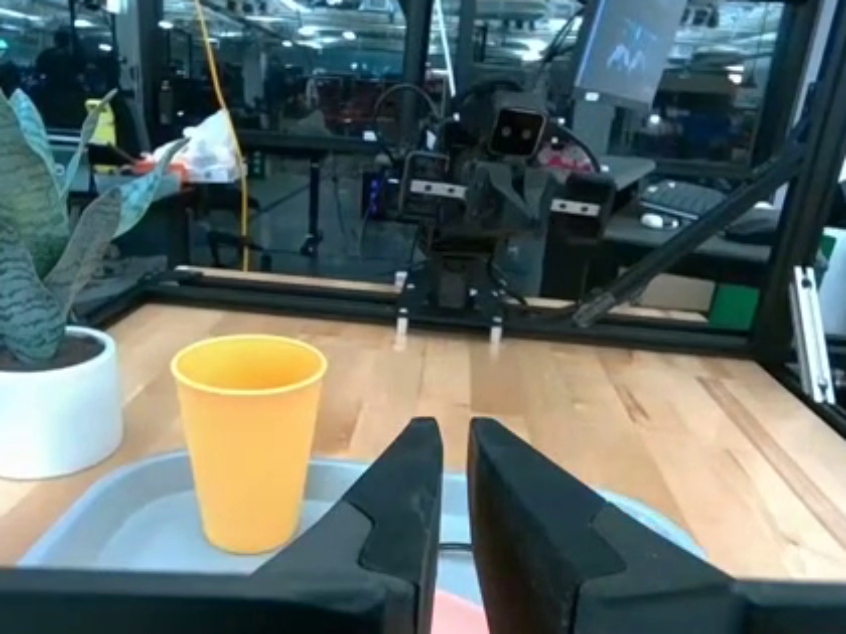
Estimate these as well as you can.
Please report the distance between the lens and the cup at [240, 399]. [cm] 32.3 cm.
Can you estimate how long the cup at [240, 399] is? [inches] 4.9 in.
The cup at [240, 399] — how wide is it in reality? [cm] 6.5 cm.
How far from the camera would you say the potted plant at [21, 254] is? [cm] 39.1 cm.
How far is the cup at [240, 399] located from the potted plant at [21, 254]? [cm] 18.2 cm.
